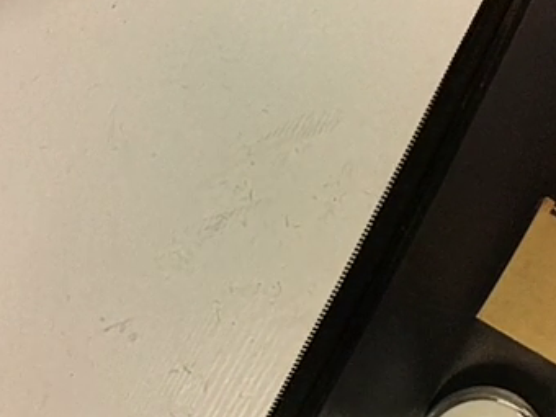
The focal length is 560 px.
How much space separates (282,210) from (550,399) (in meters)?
0.177

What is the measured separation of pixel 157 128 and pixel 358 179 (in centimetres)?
13.9

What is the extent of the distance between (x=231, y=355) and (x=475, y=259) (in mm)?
152

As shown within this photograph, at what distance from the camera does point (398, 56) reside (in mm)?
312

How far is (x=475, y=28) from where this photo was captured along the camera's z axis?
0.182m

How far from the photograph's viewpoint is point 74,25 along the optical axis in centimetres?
40.9

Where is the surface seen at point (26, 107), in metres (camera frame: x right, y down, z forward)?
(-0.199, -0.078, 0.412)

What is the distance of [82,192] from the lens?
0.375 metres

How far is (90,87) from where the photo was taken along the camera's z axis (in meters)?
0.390

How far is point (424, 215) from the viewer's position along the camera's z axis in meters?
0.189

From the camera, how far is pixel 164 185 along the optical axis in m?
0.352

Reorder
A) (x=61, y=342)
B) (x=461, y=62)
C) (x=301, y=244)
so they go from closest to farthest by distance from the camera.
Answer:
(x=461, y=62) → (x=301, y=244) → (x=61, y=342)

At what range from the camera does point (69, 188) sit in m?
0.380

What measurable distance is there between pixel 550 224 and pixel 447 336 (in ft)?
0.236

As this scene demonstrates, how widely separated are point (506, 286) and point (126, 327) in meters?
0.229

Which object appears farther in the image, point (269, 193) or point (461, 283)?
point (269, 193)

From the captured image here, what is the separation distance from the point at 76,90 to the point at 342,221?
22.5cm

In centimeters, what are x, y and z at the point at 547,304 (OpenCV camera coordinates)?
(12.5, 4.6, 24.0)

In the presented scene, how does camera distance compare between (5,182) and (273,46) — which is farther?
(5,182)

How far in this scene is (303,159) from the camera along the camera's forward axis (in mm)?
322

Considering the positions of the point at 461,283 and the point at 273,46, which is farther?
the point at 273,46

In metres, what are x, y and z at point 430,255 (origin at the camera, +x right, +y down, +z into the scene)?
(0.058, 0.018, 0.208)

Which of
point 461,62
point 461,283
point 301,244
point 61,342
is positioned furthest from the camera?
point 61,342
